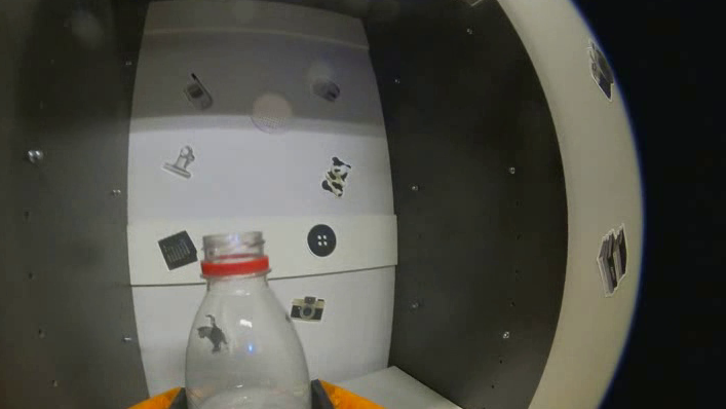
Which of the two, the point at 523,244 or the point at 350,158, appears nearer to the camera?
the point at 523,244

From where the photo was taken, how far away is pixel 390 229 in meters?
0.45

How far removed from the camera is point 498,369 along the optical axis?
27.0cm

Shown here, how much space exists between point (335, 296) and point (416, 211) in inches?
6.41

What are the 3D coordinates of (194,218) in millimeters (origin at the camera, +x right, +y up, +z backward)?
(-193, -17, -342)

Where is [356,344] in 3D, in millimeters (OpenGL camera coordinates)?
(4, -224, -432)

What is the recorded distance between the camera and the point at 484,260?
12.30 inches

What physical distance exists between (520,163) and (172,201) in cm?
37.1

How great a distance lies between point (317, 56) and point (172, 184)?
29.7 centimetres

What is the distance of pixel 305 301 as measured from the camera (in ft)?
1.30

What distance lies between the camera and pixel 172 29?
0.33 meters

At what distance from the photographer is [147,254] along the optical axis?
0.31m

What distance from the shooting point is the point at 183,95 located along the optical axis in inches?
13.38

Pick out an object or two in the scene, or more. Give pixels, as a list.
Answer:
- open cabinet (27, 214)
- bottle (249, 388)

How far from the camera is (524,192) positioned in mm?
271

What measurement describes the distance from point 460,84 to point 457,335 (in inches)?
11.79

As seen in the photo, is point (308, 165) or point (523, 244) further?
point (308, 165)
